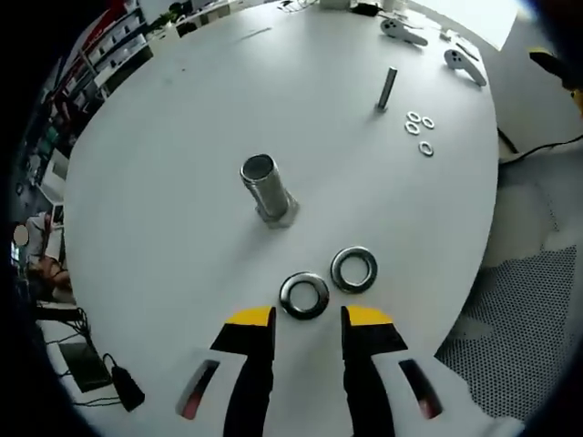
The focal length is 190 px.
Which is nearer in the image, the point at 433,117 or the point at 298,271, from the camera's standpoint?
the point at 298,271

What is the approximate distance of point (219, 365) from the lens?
0.05 m

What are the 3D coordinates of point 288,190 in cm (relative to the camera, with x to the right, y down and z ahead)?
(-1.4, -2.6, 15.5)

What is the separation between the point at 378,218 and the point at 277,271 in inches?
3.50

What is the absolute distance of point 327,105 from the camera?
18.5 centimetres

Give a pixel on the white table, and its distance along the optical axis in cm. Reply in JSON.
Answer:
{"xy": [164, 181], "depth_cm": 16.5}

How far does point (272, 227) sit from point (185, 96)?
0.889ft

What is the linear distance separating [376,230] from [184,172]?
0.19 m

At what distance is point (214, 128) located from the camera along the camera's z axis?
0.18 metres

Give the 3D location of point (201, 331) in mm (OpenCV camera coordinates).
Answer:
(-87, 91, 124)

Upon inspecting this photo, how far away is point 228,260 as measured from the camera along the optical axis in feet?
0.46

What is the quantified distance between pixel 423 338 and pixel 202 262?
0.20 m

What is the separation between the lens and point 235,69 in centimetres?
22.3

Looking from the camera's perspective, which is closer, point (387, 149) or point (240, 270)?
point (240, 270)

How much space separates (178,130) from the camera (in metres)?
0.19

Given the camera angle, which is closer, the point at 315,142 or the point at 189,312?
the point at 189,312

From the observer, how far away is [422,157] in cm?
16.3

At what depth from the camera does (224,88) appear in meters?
0.21
